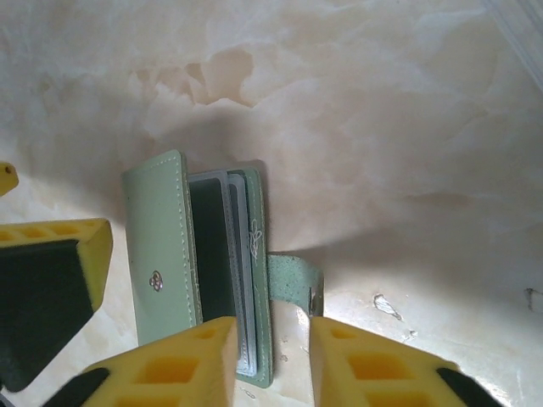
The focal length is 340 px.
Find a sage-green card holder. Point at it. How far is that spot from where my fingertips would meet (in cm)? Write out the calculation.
Where the fingertips would meet: at (273, 333), depth ≈ 9.3 cm
Sage-green card holder: at (172, 231), depth ≈ 13.4 cm
Ahead = object depth - fingertip depth = 13.4 - 9.3 = 4.1 cm
Right of the fingertips ≈ -4.0 cm
Down from the fingertips ≈ -2.6 cm
Straight-line distance = √(ahead² + right² + down²) = √(4.1² + (-4.0)² + (-2.6)²) = 6.3 cm
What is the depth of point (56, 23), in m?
0.220
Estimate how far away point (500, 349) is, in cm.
11.8
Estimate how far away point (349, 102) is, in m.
0.136
